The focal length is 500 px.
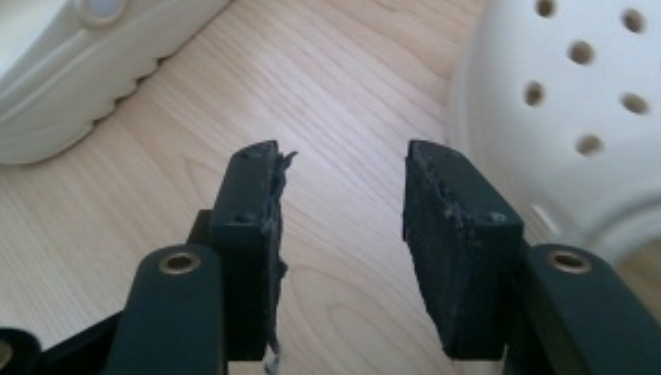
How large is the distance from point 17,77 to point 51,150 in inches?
1.81

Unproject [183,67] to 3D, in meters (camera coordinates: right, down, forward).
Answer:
(-0.079, -0.064, 0.259)

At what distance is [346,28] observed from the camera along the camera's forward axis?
0.253 meters

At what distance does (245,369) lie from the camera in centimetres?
19.5

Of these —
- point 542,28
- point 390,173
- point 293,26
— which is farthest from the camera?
point 293,26

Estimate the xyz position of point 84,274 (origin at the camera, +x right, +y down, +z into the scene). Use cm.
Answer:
(-11.1, 3.9, 22.0)

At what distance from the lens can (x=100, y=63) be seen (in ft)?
0.748

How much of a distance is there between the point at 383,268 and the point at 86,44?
165 millimetres

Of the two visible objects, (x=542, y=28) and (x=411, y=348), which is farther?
(x=411, y=348)

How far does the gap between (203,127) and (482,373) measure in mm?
161

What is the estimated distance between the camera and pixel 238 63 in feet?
0.834

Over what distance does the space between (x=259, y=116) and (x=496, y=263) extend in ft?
0.587

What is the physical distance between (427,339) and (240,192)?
129mm

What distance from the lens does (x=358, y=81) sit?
0.783 feet

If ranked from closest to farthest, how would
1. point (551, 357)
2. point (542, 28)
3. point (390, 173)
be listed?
1. point (551, 357)
2. point (542, 28)
3. point (390, 173)

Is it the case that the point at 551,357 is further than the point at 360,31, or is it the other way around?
the point at 360,31

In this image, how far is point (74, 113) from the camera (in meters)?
0.233

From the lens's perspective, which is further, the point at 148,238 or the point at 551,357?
the point at 148,238

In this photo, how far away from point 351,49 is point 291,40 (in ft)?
0.106

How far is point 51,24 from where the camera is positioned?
0.204m

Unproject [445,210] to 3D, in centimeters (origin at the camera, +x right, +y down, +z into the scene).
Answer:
(1.9, 0.4, 8.3)

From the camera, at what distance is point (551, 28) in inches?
6.30

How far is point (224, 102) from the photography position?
0.246 m
